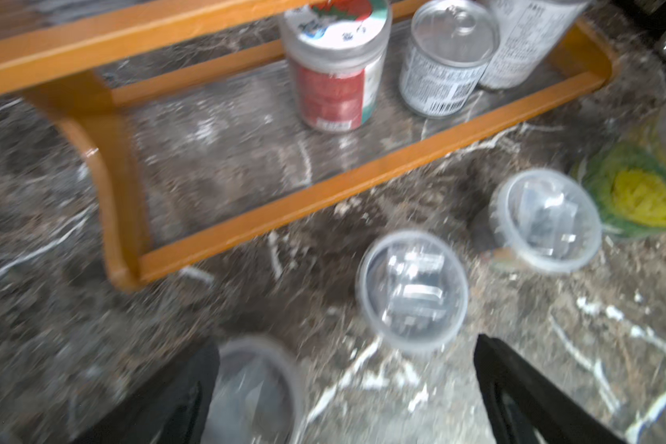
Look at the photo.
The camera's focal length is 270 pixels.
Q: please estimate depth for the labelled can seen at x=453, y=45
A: Its depth is about 22.1cm.
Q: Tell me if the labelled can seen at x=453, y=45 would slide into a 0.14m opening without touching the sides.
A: Yes.
